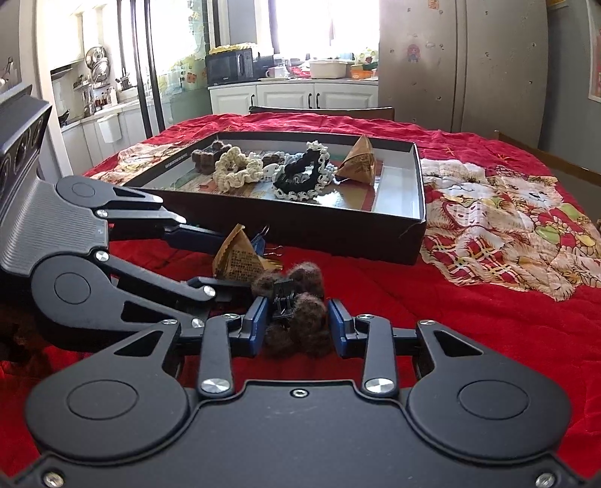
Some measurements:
- Camera distance of the fuzzy brown hair clip near (296, 315) in inches? Round it. Write numbers in words.
- five inches
- Camera distance of the red blanket near (413, 300) in inches? Round it. Write numbers in words.
- seven inches
- Camera distance of the spot at pixel (466, 295) in inches? Round it. Write numbers in words.
- seven inches
- Camera distance of the spot at pixel (195, 67) in inches? Round it. Write numbers in words.
- seventy-five inches
- Camera distance of the spot at pixel (529, 180) in inches? Round it. Write numbers in words.
- thirteen inches
